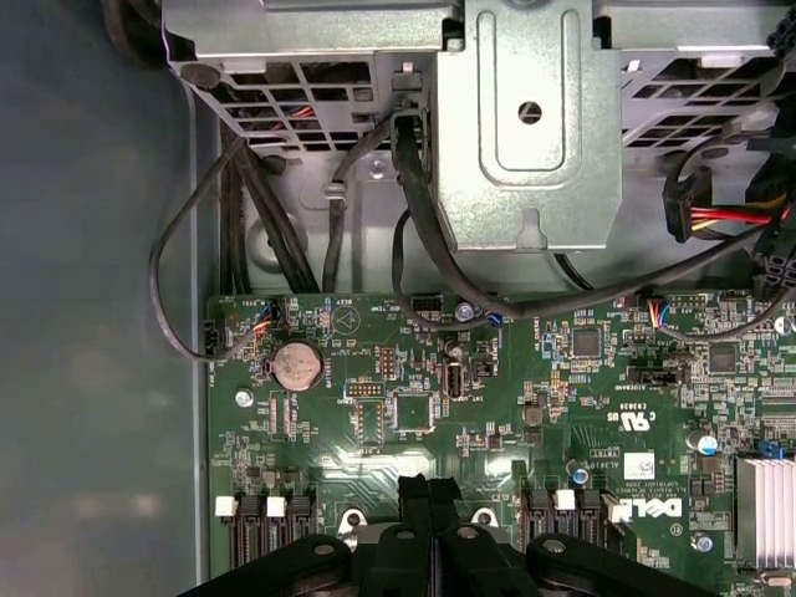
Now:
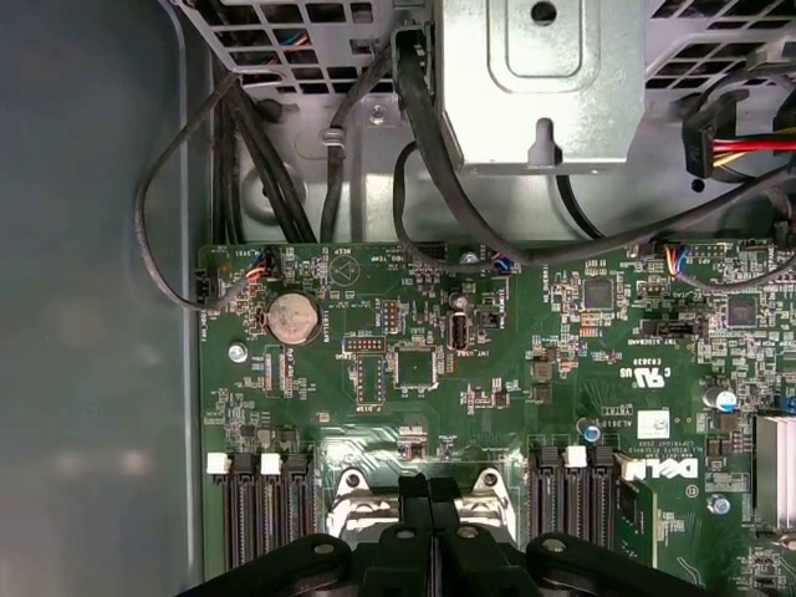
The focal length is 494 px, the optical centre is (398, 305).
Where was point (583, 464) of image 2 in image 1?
[572, 507]
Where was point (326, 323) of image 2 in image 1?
[328, 370]
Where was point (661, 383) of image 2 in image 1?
[646, 427]
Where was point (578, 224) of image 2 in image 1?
[569, 275]
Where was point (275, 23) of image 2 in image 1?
[282, 101]
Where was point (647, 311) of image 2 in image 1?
[633, 358]
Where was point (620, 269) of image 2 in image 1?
[606, 318]
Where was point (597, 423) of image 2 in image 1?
[586, 465]
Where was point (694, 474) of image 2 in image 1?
[678, 513]
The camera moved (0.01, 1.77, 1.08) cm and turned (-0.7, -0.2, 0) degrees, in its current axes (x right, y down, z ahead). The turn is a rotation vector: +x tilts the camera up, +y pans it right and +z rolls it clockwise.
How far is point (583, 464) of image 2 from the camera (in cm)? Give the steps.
In image 1: (572, 507)
Lens distortion: small
Corrected for the turn = (572, 507) rotated by (0.7, 0.2, 0) degrees = (573, 500)
Shift in y = 500 − 464 = 36 px
Pixels from centre = 500 − 305 = 195 px
Depth = (focal length × move down − pixels from centre × move ahead) ÷ shift = (494 × 1.77 − 195 × 1.08) ÷ 36 = (874.38 − 210.6) ÷ 36 = 663.78 ÷ 36 = 18.4 cm
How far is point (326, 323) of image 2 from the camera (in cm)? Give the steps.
In image 1: (328, 370)
Lens distortion: small
Corrected for the turn = (328, 370) rotated by (0.7, 0.2, 0) degrees = (330, 364)
Shift in y = 364 − 323 = 41 px
Pixels from centre = 364 − 305 = 59 px
Depth = (focal length × move down − pixels from centre × move ahead) ÷ shift = (494 × 1.77 − 59 × 1.08) ÷ 41 = (874.38 − 63.72) ÷ 41 = 810.66 ÷ 41 = 19.8 cm
